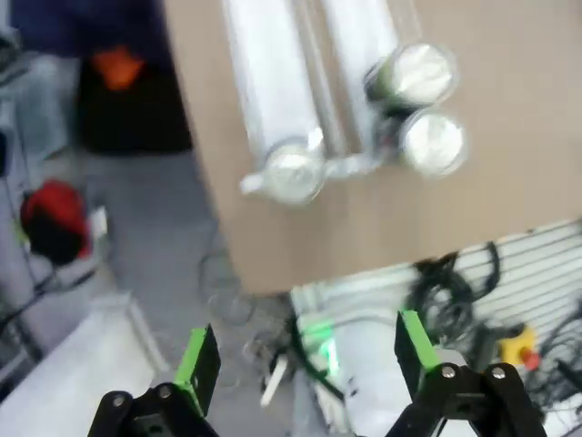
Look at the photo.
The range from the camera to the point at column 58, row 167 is 4.1 ft.
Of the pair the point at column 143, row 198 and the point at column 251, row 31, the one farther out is the point at column 143, row 198.
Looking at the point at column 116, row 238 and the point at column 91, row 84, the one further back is the point at column 116, row 238.
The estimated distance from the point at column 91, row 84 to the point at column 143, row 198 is 2.0 ft.
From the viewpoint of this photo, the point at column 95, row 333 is 4.2 ft away.
